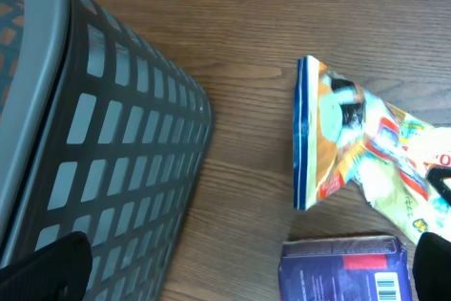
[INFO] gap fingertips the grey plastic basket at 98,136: 0.123m
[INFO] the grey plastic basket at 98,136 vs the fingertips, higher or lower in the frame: higher
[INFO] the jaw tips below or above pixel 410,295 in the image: above
